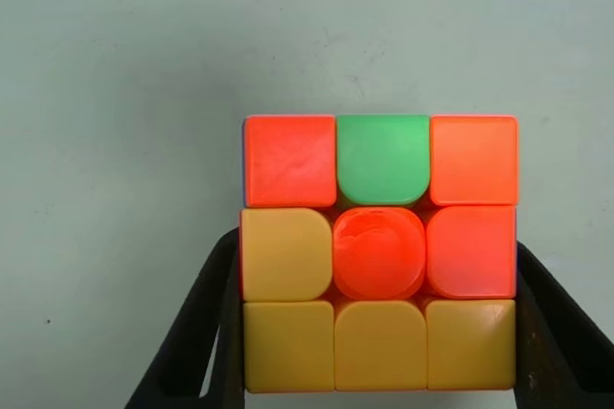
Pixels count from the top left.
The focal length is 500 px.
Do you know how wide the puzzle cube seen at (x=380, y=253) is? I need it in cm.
2.0 cm
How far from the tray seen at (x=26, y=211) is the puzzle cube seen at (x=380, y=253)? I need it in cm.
13.6 cm
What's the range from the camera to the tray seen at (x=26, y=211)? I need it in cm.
17.6 cm
